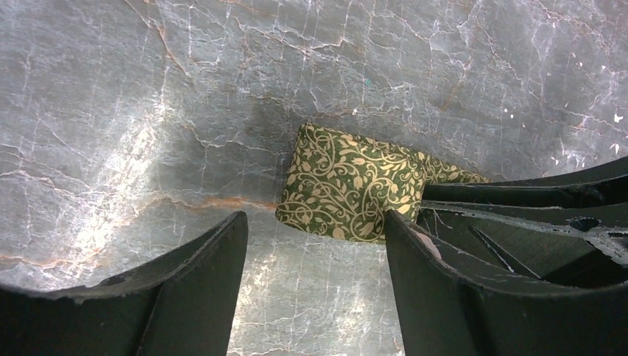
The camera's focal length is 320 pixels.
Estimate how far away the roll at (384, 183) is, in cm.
15.5
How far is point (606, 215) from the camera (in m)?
0.125
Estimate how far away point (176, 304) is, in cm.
7.6
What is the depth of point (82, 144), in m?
0.140
